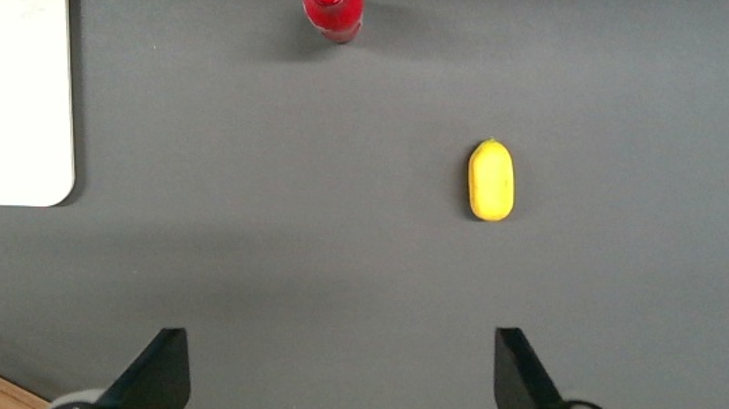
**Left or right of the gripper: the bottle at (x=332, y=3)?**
Left.

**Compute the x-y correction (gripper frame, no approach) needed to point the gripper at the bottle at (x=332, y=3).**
Left: 0.02 metres / up: 0.14 metres.

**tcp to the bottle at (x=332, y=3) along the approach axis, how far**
Approximately 0.25 metres.

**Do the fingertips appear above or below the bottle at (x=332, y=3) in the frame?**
Below.

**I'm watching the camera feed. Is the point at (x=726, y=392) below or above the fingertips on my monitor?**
Below.

